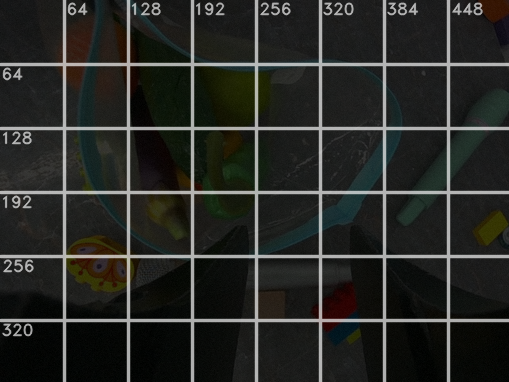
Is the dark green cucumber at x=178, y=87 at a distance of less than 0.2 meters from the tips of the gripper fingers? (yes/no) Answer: Yes.
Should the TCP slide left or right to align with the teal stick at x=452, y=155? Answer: Relative to my fingers, the teal stick at x=452, y=155 is on my right.
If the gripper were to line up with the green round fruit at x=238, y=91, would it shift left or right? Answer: Relative to the gripper, the green round fruit at x=238, y=91 is on the left.
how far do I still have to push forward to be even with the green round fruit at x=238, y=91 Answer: The approach-axis offset between the TCP and the green round fruit at x=238, y=91 is 0.156 meters.
